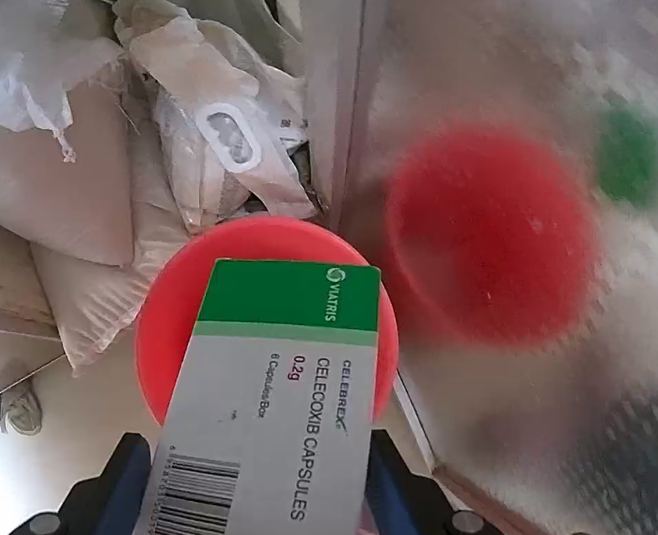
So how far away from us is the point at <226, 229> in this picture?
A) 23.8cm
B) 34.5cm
B
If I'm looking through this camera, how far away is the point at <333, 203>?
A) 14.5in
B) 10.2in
A
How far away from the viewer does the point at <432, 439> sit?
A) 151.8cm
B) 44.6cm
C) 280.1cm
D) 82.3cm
B
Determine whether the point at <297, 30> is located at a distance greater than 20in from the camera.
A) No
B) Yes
A
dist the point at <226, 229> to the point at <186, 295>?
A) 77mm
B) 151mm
A
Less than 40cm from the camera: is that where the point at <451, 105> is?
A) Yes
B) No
A
